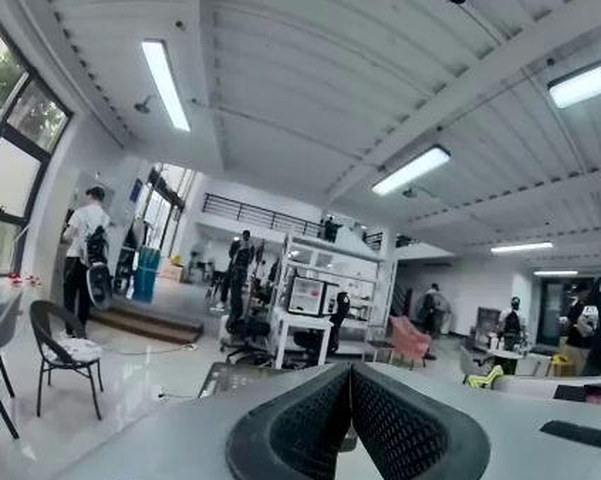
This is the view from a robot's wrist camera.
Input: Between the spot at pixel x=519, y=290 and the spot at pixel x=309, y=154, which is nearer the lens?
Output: The spot at pixel x=309, y=154.
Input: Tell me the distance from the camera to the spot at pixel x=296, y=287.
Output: About 265 centimetres.
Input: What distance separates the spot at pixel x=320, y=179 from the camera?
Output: About 356 centimetres.
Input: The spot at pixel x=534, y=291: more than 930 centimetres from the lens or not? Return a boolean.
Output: False
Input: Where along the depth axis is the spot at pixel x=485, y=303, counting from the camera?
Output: About 418 centimetres.
